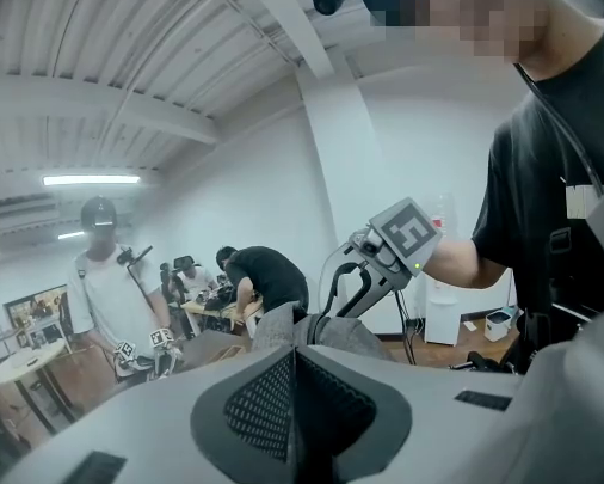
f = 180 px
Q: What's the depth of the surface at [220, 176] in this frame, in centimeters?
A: 239.3 cm.
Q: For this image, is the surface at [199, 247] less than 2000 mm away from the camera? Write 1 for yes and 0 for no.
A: 0
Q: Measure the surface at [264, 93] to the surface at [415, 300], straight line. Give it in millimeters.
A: 2995 mm.
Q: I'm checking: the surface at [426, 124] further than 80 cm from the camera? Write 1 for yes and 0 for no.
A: 1
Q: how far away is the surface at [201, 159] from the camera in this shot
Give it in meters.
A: 2.429 m.
